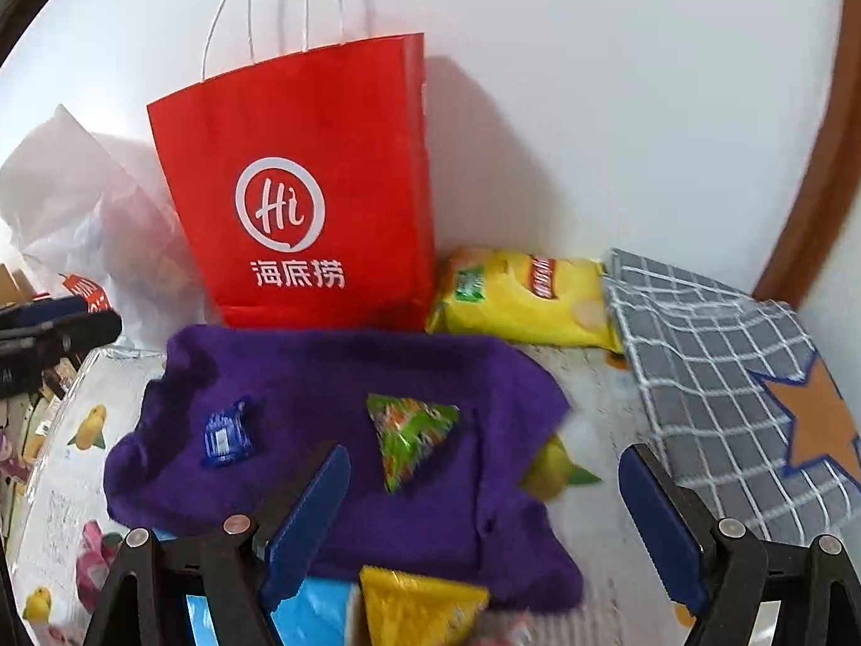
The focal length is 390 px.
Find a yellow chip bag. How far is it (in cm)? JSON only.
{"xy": [506, 294], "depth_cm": 35.8}
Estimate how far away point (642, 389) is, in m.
0.283
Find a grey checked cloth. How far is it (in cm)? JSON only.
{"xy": [694, 333], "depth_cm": 36.7}
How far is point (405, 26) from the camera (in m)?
0.242
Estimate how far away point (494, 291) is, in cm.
35.8
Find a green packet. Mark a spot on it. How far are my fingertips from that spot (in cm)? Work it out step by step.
Where the fingertips would meet: at (487, 449), depth ≈ 12.9 cm
Green packet: at (412, 430), depth ≈ 24.5 cm
Ahead = object depth - fingertip depth = 24.5 - 12.9 = 11.6 cm
Right of the fingertips ≈ -4.8 cm
Down from the fingertips ≈ 2.0 cm
Distance = sqrt(ahead^2 + right^2 + down^2) = sqrt(11.6^2 + (-4.8)^2 + 2.0^2) = 12.7 cm
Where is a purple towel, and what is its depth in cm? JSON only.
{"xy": [461, 520], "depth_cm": 24.0}
